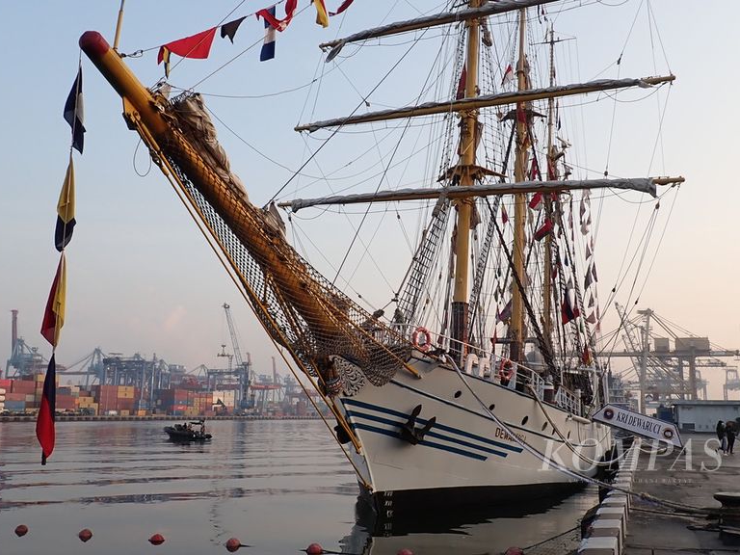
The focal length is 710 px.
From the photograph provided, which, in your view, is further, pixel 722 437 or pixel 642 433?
pixel 722 437

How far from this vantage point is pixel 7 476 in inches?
1123

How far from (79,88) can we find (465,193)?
41.6 feet

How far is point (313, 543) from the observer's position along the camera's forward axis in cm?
1402

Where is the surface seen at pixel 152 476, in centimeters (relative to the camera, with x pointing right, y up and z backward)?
(-899, -824, -2965)

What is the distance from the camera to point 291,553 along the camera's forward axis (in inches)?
524

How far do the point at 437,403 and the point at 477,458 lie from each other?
1829 millimetres

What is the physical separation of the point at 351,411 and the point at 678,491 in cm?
704

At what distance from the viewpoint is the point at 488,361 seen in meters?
17.0

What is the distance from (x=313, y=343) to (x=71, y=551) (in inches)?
234

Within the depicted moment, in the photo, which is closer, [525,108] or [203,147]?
[203,147]

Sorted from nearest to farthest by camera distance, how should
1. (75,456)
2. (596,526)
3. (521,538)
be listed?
(596,526)
(521,538)
(75,456)

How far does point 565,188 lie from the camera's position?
67.9 feet

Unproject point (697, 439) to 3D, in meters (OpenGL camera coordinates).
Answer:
(19.16, -9.51, -41.13)

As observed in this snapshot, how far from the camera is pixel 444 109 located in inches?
853

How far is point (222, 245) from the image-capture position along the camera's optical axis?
13.0 metres

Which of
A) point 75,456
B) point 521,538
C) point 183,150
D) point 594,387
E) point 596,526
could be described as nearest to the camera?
point 596,526

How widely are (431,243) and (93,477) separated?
18.2 meters

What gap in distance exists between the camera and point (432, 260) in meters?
19.7

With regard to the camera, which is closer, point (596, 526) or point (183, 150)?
point (596, 526)

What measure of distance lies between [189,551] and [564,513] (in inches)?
368

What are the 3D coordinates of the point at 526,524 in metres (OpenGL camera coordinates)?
(3.45, -5.44, -15.56)

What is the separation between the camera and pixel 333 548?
13.7 metres
